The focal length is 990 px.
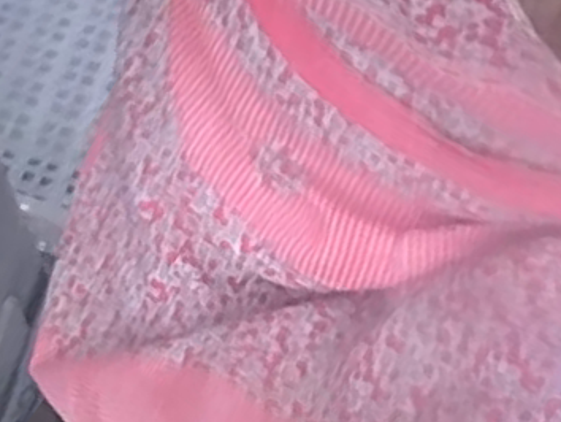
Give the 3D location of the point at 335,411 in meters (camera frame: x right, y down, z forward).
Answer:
(0.020, 0.074, 0.368)

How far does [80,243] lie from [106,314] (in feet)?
0.143

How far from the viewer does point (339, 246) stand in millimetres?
396

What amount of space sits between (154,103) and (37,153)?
1.901 ft

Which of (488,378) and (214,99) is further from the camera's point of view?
(214,99)

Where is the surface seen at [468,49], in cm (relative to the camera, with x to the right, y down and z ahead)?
(5.0, -4.3, 27.0)

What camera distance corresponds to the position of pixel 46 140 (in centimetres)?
98.8

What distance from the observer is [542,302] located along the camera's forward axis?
1.161 feet

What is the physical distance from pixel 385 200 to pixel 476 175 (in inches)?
2.02

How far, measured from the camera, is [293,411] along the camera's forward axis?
0.380 metres

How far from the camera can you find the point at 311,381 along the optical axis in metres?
0.397

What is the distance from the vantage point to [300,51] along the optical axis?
36.0cm

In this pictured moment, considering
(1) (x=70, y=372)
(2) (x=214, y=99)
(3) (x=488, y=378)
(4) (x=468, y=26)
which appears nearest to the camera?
(4) (x=468, y=26)

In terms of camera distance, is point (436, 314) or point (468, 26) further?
point (436, 314)

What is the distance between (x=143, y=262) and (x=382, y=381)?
0.155 meters

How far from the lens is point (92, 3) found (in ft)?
3.431

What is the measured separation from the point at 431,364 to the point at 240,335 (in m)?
0.090

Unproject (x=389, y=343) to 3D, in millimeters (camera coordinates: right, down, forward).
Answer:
(39, 48, 367)

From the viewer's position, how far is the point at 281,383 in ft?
1.296

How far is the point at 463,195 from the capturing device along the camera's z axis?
1.210ft

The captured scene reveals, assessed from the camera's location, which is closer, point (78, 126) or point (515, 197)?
point (515, 197)

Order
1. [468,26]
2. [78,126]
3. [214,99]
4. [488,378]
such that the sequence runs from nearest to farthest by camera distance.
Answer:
[468,26], [488,378], [214,99], [78,126]
